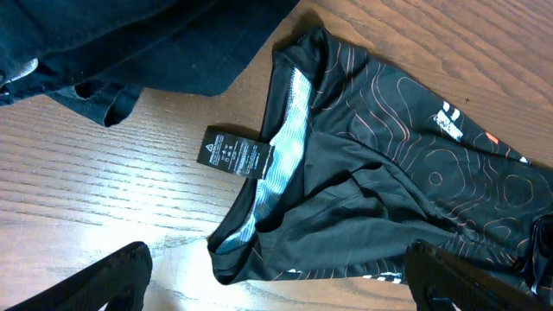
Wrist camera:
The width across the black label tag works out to 2.8 cm.
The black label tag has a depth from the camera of 22.0 cm.
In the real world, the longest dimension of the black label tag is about 5.5 cm.
